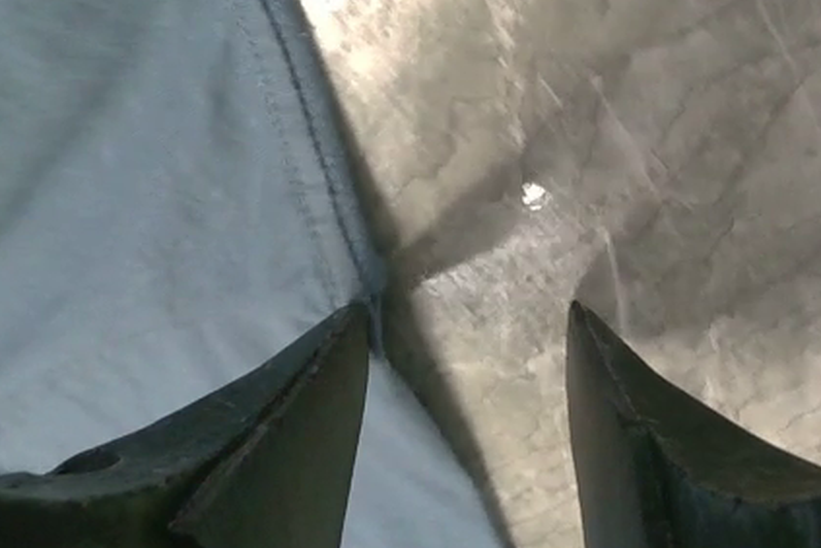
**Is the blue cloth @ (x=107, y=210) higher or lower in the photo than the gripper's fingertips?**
higher

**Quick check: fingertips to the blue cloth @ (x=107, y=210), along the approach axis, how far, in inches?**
about 1.1 inches

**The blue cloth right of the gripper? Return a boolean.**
false

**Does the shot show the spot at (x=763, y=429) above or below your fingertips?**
below

